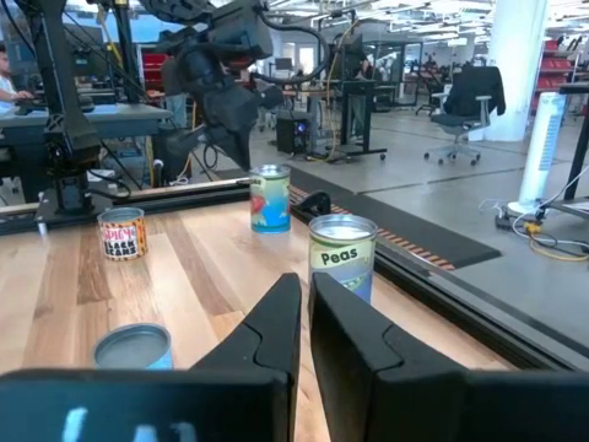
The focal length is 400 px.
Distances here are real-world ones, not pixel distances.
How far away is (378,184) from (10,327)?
369.4 cm

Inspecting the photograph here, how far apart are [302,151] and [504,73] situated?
2.44 metres

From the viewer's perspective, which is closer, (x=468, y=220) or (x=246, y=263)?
(x=246, y=263)

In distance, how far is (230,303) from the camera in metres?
0.45

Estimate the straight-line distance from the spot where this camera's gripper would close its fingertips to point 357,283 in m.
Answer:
0.29

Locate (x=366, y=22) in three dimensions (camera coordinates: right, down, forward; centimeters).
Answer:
(82.6, -229.9, 467.1)

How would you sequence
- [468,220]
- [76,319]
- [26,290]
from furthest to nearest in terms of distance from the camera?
[468,220], [26,290], [76,319]

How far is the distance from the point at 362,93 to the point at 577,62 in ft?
7.69

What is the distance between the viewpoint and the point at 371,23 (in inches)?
188.87

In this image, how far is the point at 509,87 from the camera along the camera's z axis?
4.67m

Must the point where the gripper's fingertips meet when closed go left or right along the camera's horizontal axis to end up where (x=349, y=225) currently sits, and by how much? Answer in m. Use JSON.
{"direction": "right", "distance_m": 0.050}

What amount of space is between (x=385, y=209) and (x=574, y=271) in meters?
1.32

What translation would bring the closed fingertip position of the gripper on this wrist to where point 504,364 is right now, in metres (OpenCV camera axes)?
(0.183, 0.108, 0.252)

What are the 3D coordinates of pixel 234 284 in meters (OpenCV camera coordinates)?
(-0.075, 0.080, 0.496)

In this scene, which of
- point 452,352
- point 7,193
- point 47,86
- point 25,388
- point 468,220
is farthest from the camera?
point 468,220

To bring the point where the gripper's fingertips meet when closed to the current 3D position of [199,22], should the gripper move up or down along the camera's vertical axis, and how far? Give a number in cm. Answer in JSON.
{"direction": "up", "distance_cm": 27.6}

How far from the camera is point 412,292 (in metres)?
0.47

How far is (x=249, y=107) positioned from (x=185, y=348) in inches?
12.59

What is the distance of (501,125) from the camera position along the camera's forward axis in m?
4.89

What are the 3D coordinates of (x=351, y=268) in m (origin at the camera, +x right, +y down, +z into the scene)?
(0.055, 0.046, 0.389)

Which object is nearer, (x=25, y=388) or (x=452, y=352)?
(x=25, y=388)

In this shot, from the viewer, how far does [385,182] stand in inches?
156.90

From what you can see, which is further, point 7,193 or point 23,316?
point 7,193

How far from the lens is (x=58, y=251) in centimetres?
57.7

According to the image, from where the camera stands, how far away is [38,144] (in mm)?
998

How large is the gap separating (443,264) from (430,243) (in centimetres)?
28.9

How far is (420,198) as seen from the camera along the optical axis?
3.49 meters
